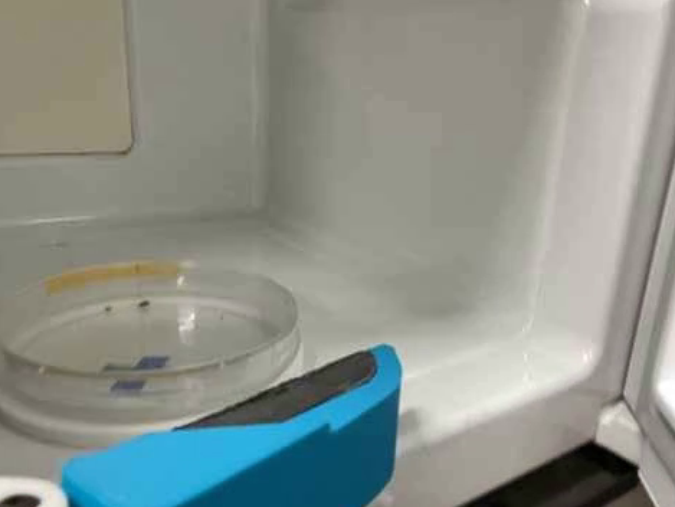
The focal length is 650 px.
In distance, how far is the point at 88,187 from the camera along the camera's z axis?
366 millimetres

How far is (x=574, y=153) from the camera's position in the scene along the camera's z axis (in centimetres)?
22.9

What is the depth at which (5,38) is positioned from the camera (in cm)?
33.0

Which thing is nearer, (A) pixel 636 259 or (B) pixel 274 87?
(A) pixel 636 259

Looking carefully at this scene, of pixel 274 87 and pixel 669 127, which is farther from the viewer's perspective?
pixel 274 87

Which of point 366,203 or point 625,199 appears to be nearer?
point 625,199

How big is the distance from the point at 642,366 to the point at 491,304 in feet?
0.21

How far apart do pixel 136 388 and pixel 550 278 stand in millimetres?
152

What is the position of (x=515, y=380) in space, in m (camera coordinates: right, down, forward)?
(0.062, 0.044, 0.219)

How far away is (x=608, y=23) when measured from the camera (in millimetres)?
214

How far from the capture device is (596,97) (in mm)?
220

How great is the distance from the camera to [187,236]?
36.9cm

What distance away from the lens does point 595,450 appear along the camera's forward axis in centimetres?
24.6

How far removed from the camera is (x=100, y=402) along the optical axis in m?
0.17

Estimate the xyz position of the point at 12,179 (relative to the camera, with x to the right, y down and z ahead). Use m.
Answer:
(-0.168, -0.038, 0.352)

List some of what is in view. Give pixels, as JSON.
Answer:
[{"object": "white cabinet", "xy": [420, 128]}]

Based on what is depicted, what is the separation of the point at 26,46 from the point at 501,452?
29.3 centimetres

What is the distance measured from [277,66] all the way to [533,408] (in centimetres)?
24.8
